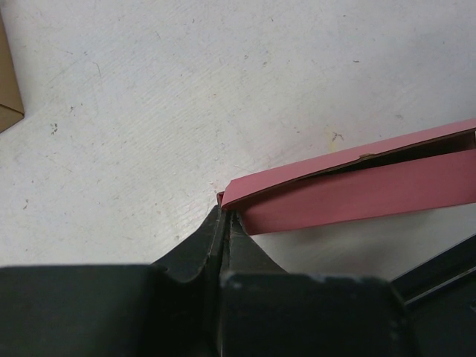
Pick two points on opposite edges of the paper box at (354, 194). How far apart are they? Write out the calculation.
Physical size: about 3.2 cm
Edge pixels: (345, 150), (360, 219)
Apparent size = sqrt((360 - 345)^2 + (219 - 150)^2) = 71 px
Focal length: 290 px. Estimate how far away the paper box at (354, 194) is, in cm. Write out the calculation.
Distance = focal length * physical size / apparent size = 290 * 3.2 / 71 = 13.1 cm
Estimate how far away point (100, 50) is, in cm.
27.9
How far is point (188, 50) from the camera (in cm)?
25.5
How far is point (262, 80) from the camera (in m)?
0.23
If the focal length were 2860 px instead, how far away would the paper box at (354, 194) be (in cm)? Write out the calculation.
Distance = focal length * physical size / apparent size = 2860 * 3.2 / 71 = 128.9 cm
